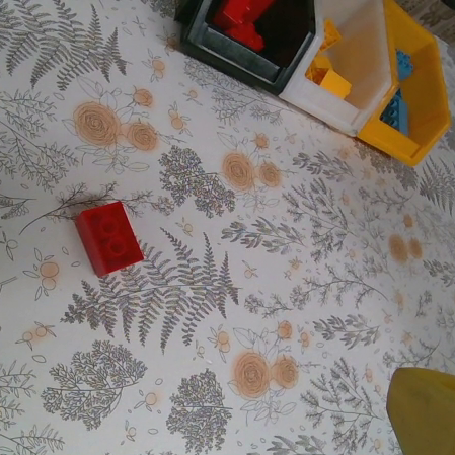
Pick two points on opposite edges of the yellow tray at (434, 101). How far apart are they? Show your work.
Real size ≈ 18.5 cm
Opposite edges: (398, 160), (423, 28)
Apparent size = √((423 - 398)² + (160 - 28)²) = 134 px
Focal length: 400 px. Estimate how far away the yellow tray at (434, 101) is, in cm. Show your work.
Distance = focal length × real size / apparent size = 400 × 18.5 / 134 = 55.2 cm
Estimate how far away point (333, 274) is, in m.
0.433
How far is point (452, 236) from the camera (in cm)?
59.0
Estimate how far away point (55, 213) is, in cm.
29.3
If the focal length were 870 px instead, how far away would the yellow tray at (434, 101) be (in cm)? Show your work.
Distance = focal length × real size / apparent size = 870 × 18.5 / 134 = 120.1 cm
